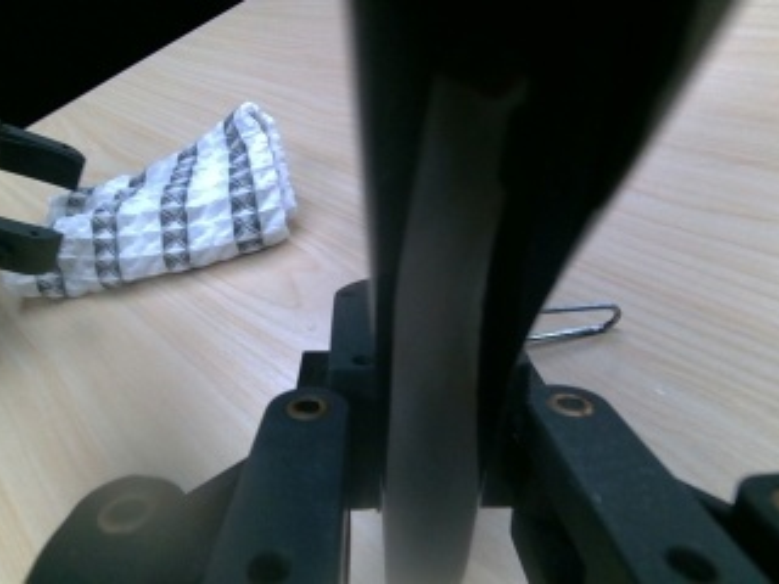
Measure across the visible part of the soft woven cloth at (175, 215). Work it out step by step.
Physical size ≈ 15.1 cm
Edges: (17, 294), (283, 162)
Size in the image = sqrt((283 - 17)^2 + (294 - 162)^2) = 297 px
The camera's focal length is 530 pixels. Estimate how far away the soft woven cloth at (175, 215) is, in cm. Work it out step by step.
Distance = focal length * physical size / size in the image = 530 * 15.1 / 297 = 26.9 cm
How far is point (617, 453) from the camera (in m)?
0.062
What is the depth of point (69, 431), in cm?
21.4
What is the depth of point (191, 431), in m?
0.200
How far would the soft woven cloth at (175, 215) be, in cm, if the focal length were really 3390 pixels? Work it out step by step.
Distance = focal length * physical size / size in the image = 3390 * 15.1 / 297 = 172.4 cm
